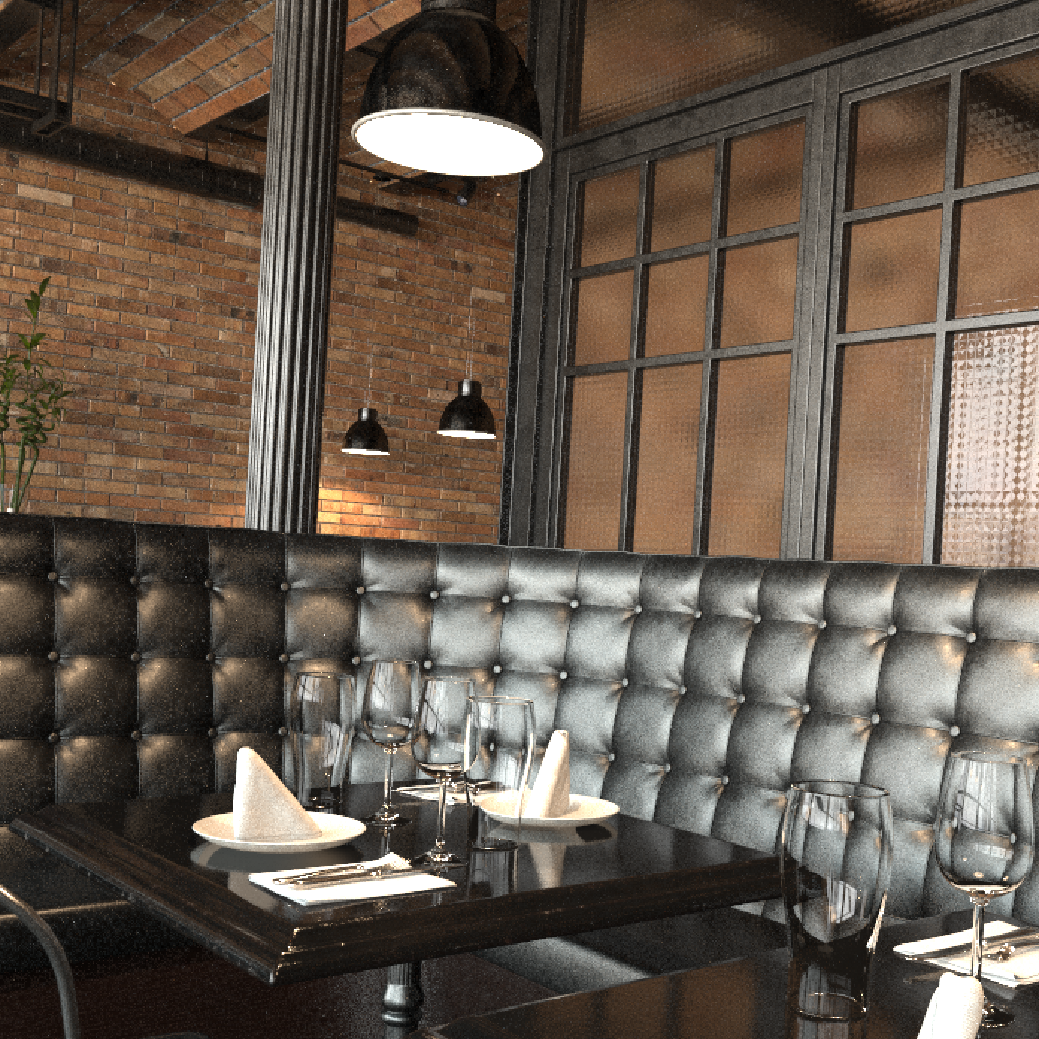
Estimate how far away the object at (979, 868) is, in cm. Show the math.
Edge pixels: (983, 752), (983, 1026)
True span: about 26.2 cm
Apparent span = 1026 - 752 = 274 px
Focal length: about 1320 px
Depth = focal length * true span / apparent span = 1320 * 26.2 / 274 = 126.2 cm
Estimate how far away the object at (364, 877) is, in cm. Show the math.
Edge pixels: (249, 875), (453, 885)
True span: about 25.3 cm
Apparent span = sqrt((453 - 249)^2 + (885 - 875)^2) = 204 px
Depth = focal length * true span / apparent span = 1320 * 25.3 / 204 = 163.7 cm
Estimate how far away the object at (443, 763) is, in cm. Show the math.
Edge pixels: (446, 678), (428, 864)
True span: about 24.9 cm
Apparent span = sqrt((446 - 428)^2 + (864 - 678)^2) = 187 px
Depth = focal length * true span / apparent span = 1320 * 24.9 / 187 = 175.8 cm
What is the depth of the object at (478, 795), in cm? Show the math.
Edge pixels: (396, 787), (525, 795)
True span: about 22.5 cm
Apparent span = sqrt((525 - 396)^2 + (795 - 787)^2) = 129 px
Depth = focal length * true span / apparent span = 1320 * 22.5 / 129 = 230.2 cm
